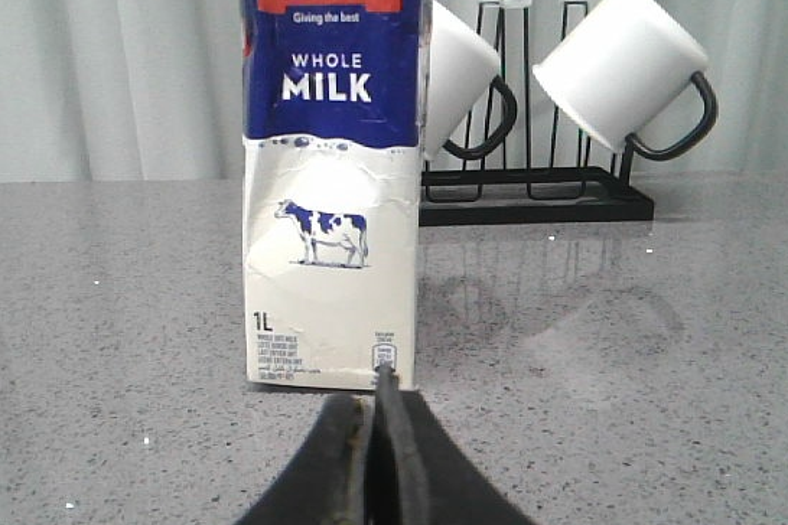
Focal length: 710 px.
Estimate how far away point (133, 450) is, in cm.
28.1
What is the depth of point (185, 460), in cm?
27.3
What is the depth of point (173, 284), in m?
0.445
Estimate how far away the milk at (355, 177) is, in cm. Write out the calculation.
Physical size ≈ 7.1 cm
Edges: (244, 177), (420, 177)
Size in the image = 420 - 244 = 176 px
Distance = focal length · physical size / size in the image = 710 · 7.1 / 176 = 28.6 cm
